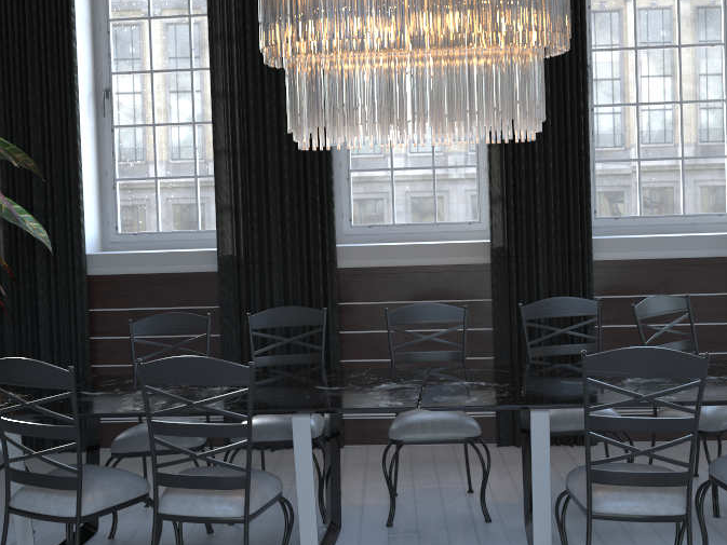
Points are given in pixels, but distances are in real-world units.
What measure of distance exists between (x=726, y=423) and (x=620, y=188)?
2011mm

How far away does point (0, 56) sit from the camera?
19.3ft

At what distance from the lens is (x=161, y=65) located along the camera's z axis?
621 cm

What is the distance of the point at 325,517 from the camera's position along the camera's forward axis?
173 inches

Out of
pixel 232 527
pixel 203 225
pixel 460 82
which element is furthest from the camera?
pixel 203 225

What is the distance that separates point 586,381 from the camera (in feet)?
10.2

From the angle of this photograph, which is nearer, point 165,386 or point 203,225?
point 165,386

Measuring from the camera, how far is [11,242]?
19.6 feet

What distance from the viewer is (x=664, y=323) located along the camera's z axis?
5.56 metres

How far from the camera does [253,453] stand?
18.9 feet

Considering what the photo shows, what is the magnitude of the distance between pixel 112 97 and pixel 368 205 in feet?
5.94

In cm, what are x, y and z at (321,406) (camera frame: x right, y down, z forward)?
(-16, 50, 361)

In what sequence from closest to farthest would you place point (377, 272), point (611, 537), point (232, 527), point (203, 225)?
point (611, 537) < point (232, 527) < point (377, 272) < point (203, 225)

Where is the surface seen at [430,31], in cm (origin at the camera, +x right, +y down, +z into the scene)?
(26, -93, 364)

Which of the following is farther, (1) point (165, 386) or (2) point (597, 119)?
(2) point (597, 119)

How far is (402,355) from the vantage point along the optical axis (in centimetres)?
471

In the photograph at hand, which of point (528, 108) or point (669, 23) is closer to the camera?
point (528, 108)

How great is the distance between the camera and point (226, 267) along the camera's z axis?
5.82 meters

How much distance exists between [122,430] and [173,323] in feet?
5.13

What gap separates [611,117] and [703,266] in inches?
42.9

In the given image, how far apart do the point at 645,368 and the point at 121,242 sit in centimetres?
412

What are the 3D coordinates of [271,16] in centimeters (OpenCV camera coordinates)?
(-36, -101, 376)

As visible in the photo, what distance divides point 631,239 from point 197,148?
9.17ft
